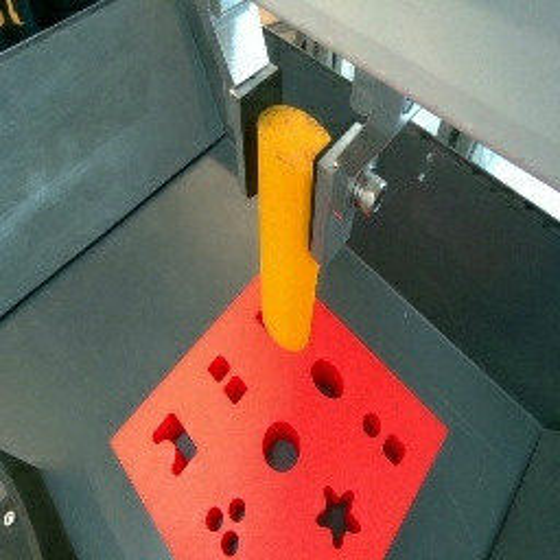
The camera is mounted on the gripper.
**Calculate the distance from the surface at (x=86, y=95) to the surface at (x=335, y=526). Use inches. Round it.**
about 20 inches

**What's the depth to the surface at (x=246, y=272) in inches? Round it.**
about 18 inches

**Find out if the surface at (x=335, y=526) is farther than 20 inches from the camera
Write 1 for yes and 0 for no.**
0

